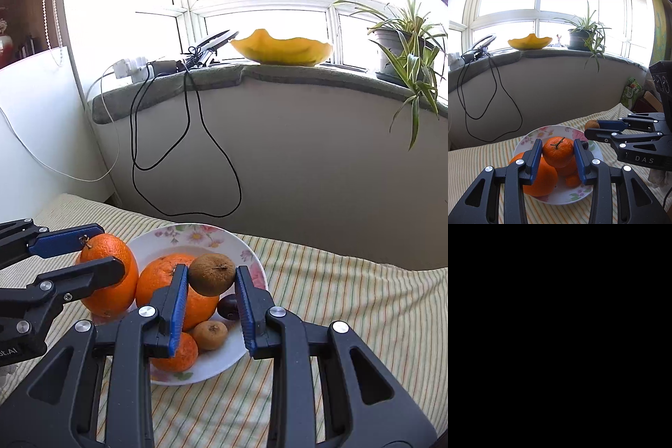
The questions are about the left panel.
[request] So how far away from us is the striped tablecloth seen at (x=363, y=310) in this picture in meters?
[reply] 0.169 m
[request] Of the brown kiwi seen at (x=212, y=274) and the dark plum seen at (x=228, y=307), which lies nearer to the camera?
[reply] the brown kiwi
[request] Is the gap between the camera and the floral plate seen at (x=208, y=238) smaller than 0.1 m? Return a boolean.
[reply] false
[request] How much larger is the depth of the point at (x=244, y=361) than that of the point at (x=59, y=242) in meters?
[reply] 0.046 m
